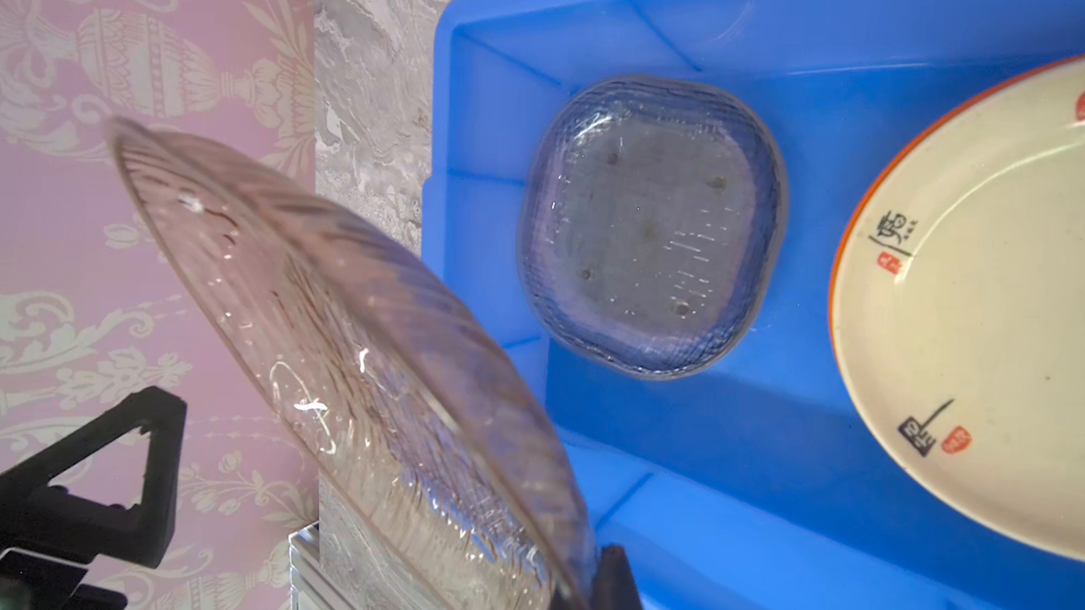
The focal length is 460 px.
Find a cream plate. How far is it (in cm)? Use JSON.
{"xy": [1038, 278], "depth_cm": 16.6}
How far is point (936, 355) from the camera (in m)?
0.18
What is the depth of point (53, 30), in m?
0.37
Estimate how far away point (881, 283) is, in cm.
18.8
